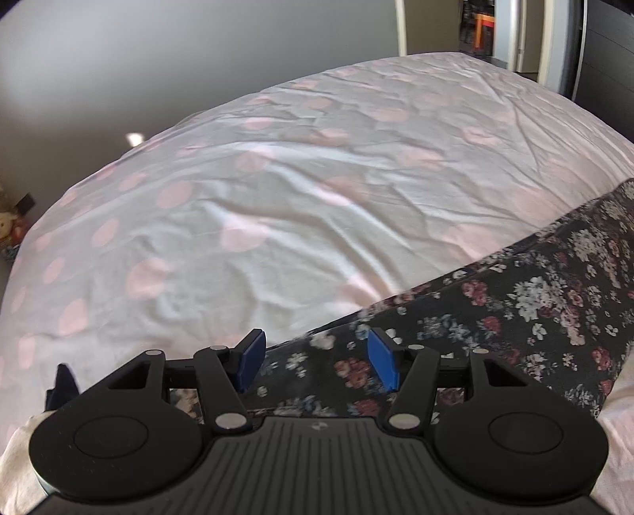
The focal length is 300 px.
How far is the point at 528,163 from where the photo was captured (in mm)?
395

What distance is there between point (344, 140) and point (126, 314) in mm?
443

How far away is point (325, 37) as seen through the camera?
4.129ft

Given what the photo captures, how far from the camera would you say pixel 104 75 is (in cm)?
92.6

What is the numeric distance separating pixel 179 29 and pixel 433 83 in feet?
4.002

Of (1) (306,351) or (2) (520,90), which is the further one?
(2) (520,90)

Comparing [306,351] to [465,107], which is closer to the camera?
[306,351]

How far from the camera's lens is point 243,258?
1.127 ft

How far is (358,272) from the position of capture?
0.310 metres

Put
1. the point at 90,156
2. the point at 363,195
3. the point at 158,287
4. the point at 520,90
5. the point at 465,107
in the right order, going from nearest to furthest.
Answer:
the point at 158,287, the point at 363,195, the point at 465,107, the point at 520,90, the point at 90,156

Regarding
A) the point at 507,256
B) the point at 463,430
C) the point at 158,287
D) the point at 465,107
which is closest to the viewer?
the point at 463,430

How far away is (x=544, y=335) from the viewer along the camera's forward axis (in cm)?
21.7

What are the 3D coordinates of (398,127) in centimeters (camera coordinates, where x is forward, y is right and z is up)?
(50.2, 15.2, 25.8)

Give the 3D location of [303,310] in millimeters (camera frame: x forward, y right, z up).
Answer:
(292, -14, -47)

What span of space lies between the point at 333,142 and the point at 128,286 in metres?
0.404

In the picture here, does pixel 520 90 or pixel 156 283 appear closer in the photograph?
pixel 156 283

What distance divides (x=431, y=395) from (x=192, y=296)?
30.6 cm

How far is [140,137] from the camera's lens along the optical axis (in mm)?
1266

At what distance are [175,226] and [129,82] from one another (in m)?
1.281

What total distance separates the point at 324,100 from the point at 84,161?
1399 mm

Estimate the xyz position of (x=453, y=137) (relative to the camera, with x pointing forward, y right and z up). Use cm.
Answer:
(46.0, 24.5, 22.9)

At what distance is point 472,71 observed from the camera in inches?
28.15

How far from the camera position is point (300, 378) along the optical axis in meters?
0.234
